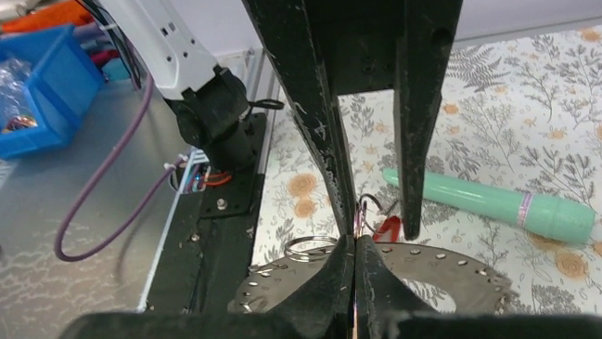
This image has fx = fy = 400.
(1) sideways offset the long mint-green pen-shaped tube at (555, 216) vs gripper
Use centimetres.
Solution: 19.8 cm right.
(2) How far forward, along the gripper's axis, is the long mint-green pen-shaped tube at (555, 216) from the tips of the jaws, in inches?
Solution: About 6.2 in.
